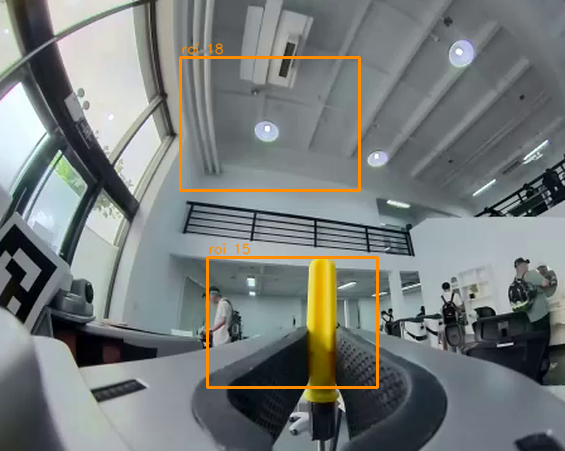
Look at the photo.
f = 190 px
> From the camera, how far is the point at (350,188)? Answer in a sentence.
That's 5.64 m.
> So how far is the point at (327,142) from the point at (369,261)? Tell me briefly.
About 3.85 m apart.
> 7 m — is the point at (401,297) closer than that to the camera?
yes
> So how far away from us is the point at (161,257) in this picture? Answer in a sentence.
It's about 3.56 m away.
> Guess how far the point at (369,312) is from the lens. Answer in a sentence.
The point at (369,312) sits about 7.26 m away.
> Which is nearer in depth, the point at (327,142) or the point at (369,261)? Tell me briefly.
The point at (369,261).
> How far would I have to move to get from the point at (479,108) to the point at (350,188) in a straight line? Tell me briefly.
~4.78 m
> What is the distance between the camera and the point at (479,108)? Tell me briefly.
Approximately 3.20 m.
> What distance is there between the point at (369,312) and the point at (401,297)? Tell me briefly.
Roughly 3.87 m in a straight line.
